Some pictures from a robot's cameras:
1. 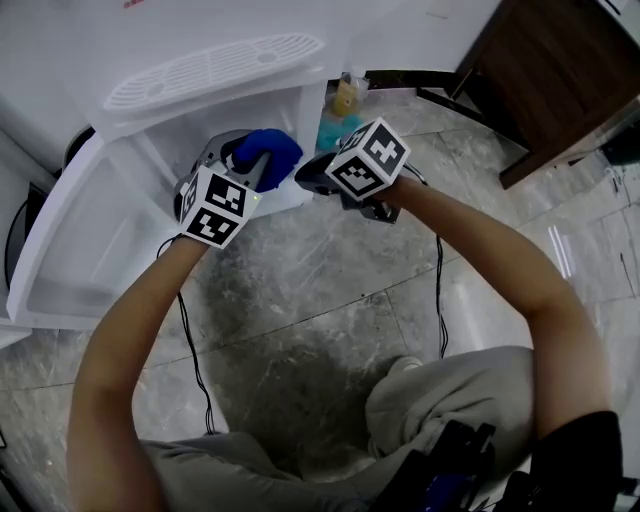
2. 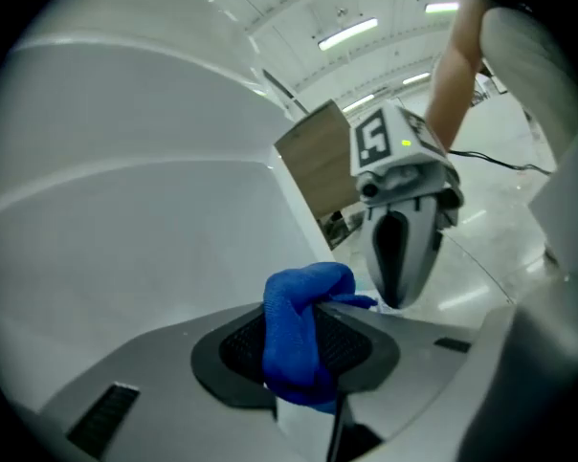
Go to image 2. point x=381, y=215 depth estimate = 143 mm.
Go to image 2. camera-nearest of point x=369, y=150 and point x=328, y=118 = Point x=369, y=150.
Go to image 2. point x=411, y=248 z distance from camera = 101 mm.
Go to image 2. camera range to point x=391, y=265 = 124 mm.
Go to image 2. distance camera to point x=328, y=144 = 710 mm.
